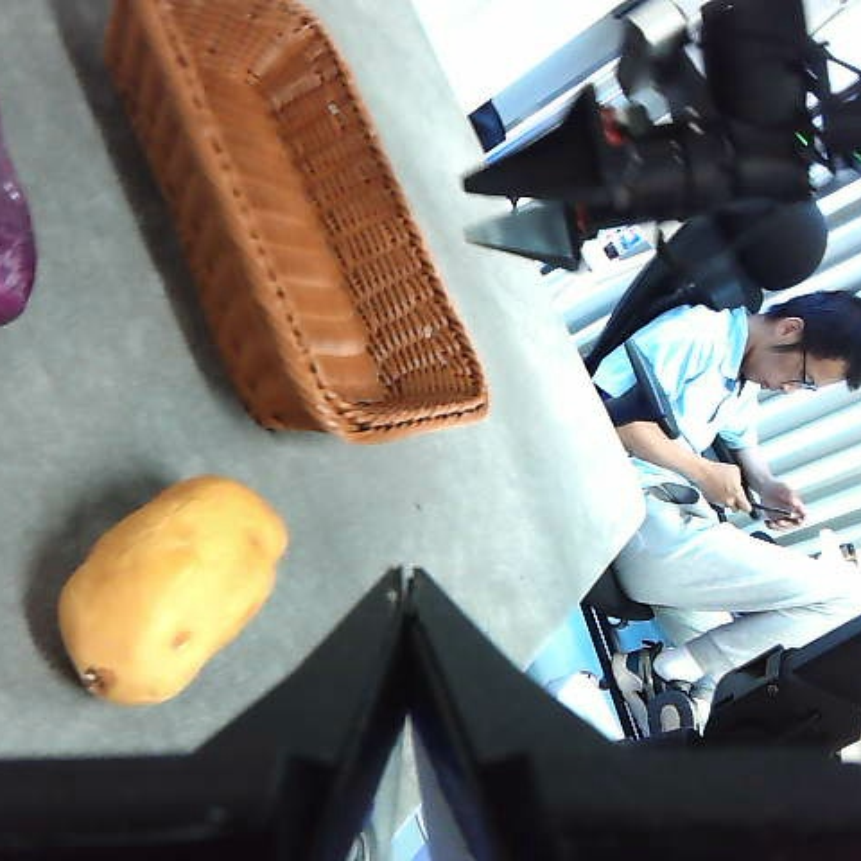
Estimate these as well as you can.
Q1. Give a pixel on the big tan potato, and its distance along the optical axis in centimetres. Answer 'not visible' if you can't see it.
A1. (167, 583), 25.7 cm

Q2. Range to the brown wicker basket @ (295, 216)? (in centimetres)
Answer 'not visible' if you can't see it.
A2. around 52.0 cm

Q3. Give a pixel on a seated person, and its distance along the optical axis in centimetres. Answer 'not visible' if you can't see it.
A3. (686, 366), 179.8 cm

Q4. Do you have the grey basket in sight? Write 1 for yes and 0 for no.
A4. 0

